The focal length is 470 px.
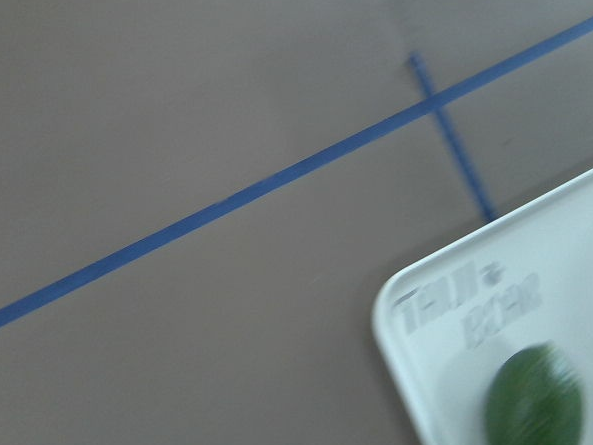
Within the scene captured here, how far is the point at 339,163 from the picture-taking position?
32.8cm

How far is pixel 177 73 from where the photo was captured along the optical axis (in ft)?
1.043

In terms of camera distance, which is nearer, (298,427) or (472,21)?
(298,427)

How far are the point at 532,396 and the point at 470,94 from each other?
0.215 metres

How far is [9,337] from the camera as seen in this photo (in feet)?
0.928

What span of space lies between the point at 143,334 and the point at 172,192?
9.3 cm

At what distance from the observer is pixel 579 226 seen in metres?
0.349

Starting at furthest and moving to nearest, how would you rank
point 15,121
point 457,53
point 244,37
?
point 457,53 > point 244,37 > point 15,121

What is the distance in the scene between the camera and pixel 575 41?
1.213 ft

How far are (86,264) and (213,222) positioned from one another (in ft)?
0.274

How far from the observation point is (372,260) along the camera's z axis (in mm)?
323

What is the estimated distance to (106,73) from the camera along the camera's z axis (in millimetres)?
311

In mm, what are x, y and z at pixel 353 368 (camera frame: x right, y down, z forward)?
(38, 99, 313)

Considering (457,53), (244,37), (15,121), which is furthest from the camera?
(457,53)

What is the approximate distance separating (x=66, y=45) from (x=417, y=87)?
24.4cm

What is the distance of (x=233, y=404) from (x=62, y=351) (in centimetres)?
11.1

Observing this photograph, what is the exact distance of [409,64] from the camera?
13.58 inches

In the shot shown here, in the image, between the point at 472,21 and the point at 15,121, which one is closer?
the point at 15,121

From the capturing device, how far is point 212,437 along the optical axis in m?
0.294

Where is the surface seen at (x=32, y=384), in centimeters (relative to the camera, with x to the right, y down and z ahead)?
(-16.1, 9.9, 28.2)

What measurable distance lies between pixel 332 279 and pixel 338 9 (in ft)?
0.642

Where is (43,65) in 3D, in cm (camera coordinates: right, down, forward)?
(-16.5, -10.3, 30.5)

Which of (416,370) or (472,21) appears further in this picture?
(472,21)
